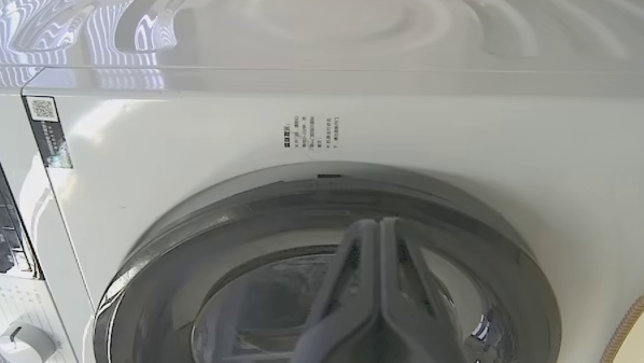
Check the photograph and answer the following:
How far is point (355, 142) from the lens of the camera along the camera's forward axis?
42.6 cm

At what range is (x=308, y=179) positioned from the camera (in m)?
0.415

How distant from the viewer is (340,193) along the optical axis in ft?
1.337

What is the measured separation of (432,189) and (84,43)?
0.324 metres

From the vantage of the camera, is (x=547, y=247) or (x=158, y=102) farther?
(x=547, y=247)

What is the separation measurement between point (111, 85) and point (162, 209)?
114 millimetres

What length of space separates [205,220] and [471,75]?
24.0 cm

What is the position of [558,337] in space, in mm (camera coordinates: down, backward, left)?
(157, -525, -236)

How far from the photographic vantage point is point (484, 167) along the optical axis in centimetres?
44.1

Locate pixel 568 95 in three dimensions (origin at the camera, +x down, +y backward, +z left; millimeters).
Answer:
(-68, -404, -194)

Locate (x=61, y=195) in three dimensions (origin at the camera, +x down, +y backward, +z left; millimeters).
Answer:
(11, -457, 216)

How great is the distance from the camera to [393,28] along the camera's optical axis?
0.495m

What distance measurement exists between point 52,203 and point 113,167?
7.2cm

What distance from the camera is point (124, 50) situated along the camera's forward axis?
0.457 metres

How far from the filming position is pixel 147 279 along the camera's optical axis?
0.454 meters

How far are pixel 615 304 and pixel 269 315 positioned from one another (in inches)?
14.36

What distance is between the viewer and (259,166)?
44.0cm

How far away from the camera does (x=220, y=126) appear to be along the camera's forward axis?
1.361 feet

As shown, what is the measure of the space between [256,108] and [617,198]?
329 mm
